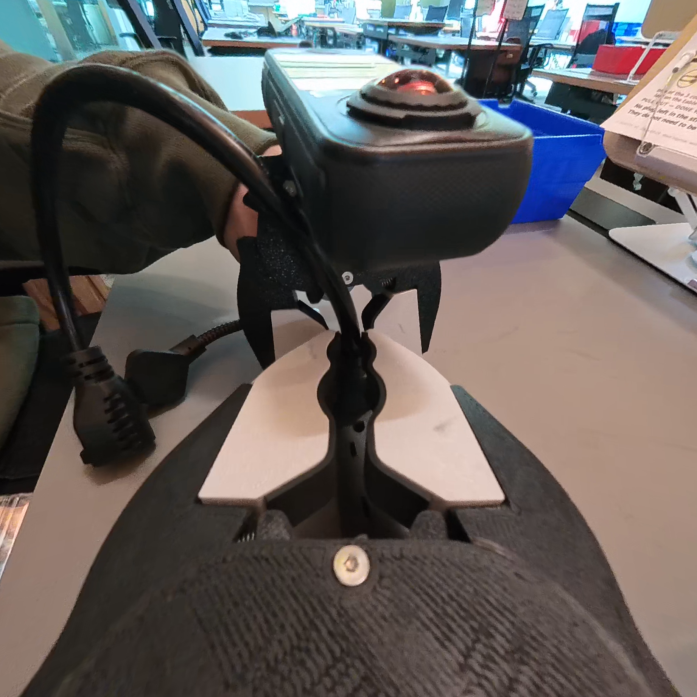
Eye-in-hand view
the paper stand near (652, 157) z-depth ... 29.1 cm
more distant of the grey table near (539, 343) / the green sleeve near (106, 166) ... The grey table
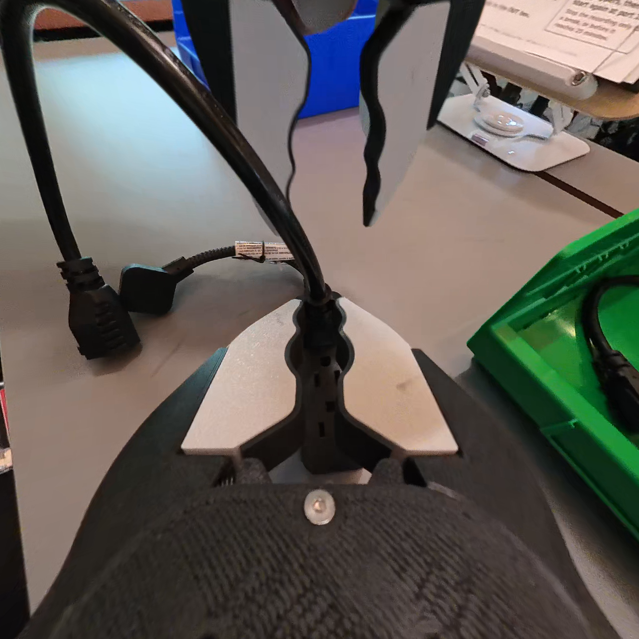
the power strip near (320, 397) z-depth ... 16.3 cm
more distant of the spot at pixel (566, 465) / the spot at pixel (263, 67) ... The spot at pixel (566, 465)
